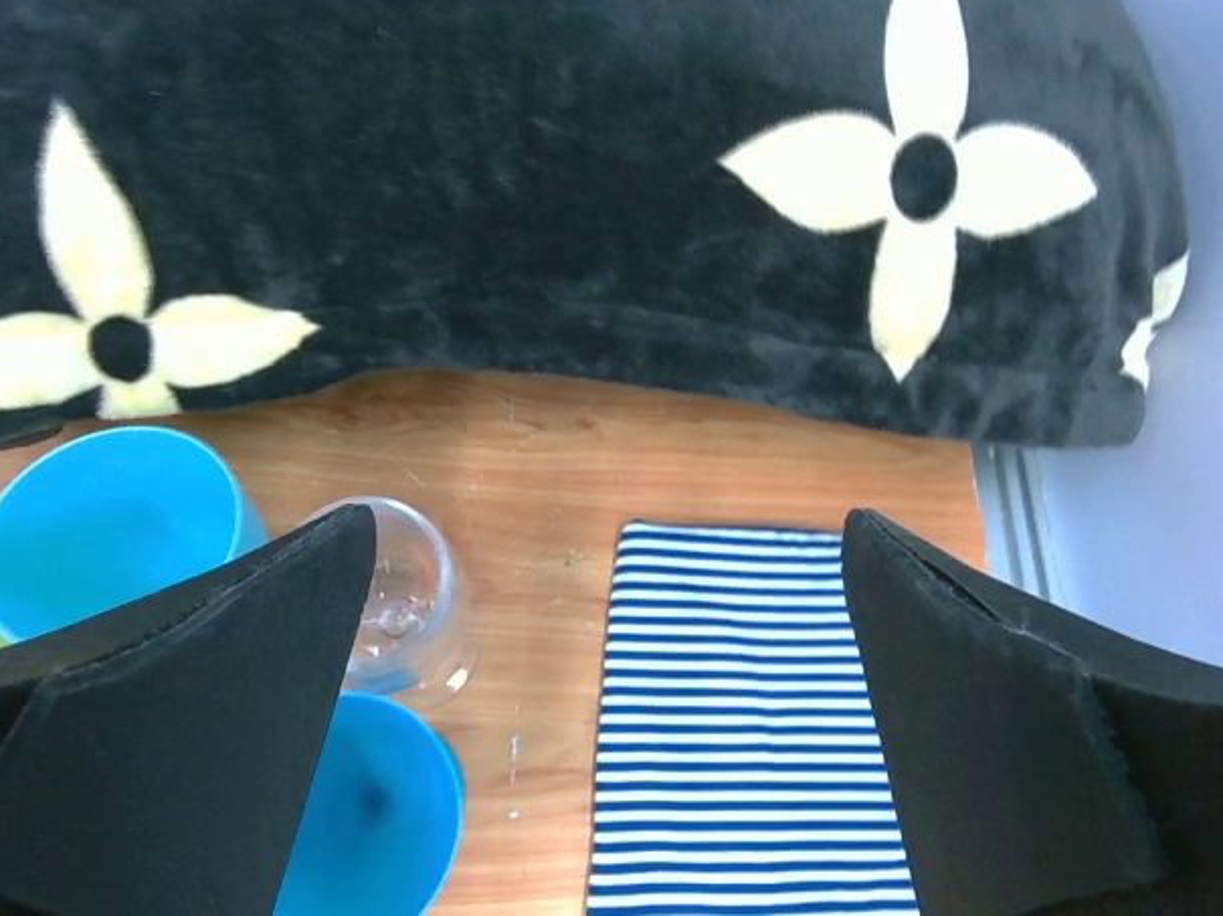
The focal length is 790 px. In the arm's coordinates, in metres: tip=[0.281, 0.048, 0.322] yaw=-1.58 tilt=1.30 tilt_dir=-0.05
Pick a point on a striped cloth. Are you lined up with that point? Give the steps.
Striped cloth: at (740, 779)
Where the gripper would land if lowered vertically: (545, 694)
Error right in the image ≈ 0.105 m
Error up in the image ≈ -0.043 m
Image right, in the arm's axes = (cos(yaw), sin(yaw)) = (cos(-1.58), sin(-1.58)) = (-0.009, -1.000)
Image up, in the arm's axes = (-sin(yaw), cos(yaw)) = (1.000, -0.009)
Move = error right × image right + error up × image up = 0.105 × (-0.009, -1.000) + (-0.043) × (1.000, -0.009) = (-0.044, -0.105) m
New position = tip + move = (0.281, 0.048) + (-0.044, -0.105) = (0.237, -0.057) m
Distance to move = √((-0.044)² + (-0.105)²) = 0.114 m
Lined up (within 0.02 m)? 0.114 ≥ 0.02, so no
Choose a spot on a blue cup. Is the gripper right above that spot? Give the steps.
Blue cup: at (122, 512)
Where the gripper would land if lowered vertically: (545, 694)
Error right in the image ≈ -0.175 m
Error up in the image ≈ 0.052 m
Image right, in the arm's axes = (cos(yaw), sin(yaw)) = (cos(-1.58), sin(-1.58)) = (-0.009, -1.000)
Image up, in the arm's axes = (-sin(yaw), cos(yaw)) = (1.000, -0.009)
Move = error right × image right + error up × image up = -0.175 × (-0.009, -1.000) + 0.052 × (1.000, -0.009) = (0.054, 0.175) m
New position = tip + move = (0.281, 0.048) + (0.054, 0.175) = (0.335, 0.223) m
Distance to move = √(0.054² + 0.175²) = 0.183 m
Lined up (within 0.02 m)? 0.183 ≥ 0.02, so no
